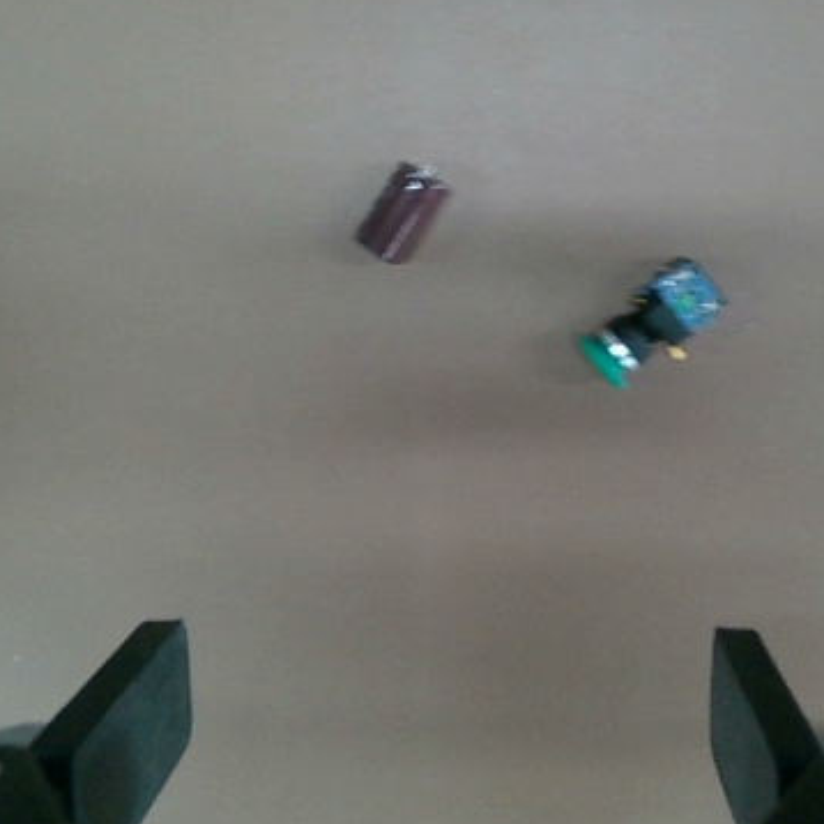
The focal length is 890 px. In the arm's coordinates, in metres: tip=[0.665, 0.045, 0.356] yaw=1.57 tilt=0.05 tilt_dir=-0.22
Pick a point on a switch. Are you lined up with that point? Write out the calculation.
Switch: at (647, 325)
Where the gripper would land: (498, 323)
Error right in the picture ≈ 0.083 m
Error up in the picture ≈ 0.002 m
Picture right, in the arm's axes = (cos(yaw), sin(yaw)) = (cos(1.57), sin(1.57)) = (0.001, 1.000)
Picture up, in the arm's axes = (-sin(yaw), cos(yaw)) = (-1.000, 0.001)
Move = error right * picture right + error up * picture up = 0.083 * (0.001, 1.000) + 0.002 * (-1.000, 0.001) = (-0.002, 0.083) m
Goal = tip + move = (0.665, 0.045) + (-0.002, 0.083) = (0.663, 0.128) m
Length of the move = sqrt((-0.002)^2 + 0.083^2) = 0.083 m
Lined up (within 0.02 m)? 0.083 >= 0.02, so no
